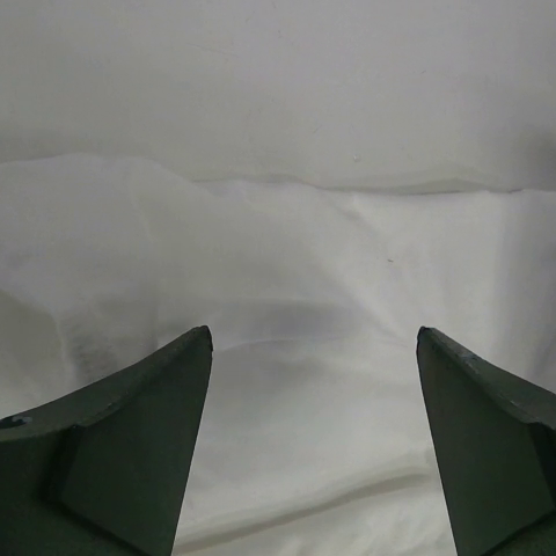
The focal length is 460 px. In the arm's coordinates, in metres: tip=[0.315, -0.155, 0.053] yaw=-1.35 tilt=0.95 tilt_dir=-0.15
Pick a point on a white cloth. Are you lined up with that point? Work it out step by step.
White cloth: at (315, 243)
Going straight down, the gripper lands at: (281, 328)
Gap right in the picture ≈ 0.014 m
Gap up in the picture ≈ 0.033 m
Picture right, in the arm's axes = (cos(yaw), sin(yaw)) = (cos(-1.35), sin(-1.35)) = (0.219, -0.976)
Picture up, in the arm's axes = (-sin(yaw), cos(yaw)) = (0.976, 0.219)
Move = gap right * picture right + gap up * picture up = 0.014 * (0.219, -0.976) + 0.033 * (0.976, 0.219) = (0.035, -0.006) m
New position = tip + move = (0.315, -0.155) + (0.035, -0.006) = (0.350, -0.161) m
Length of the move = sqrt(0.035^2 + (-0.006)^2) = 0.036 m
Lined up (within 0.02 m)? 0.036 >= 0.02, so no
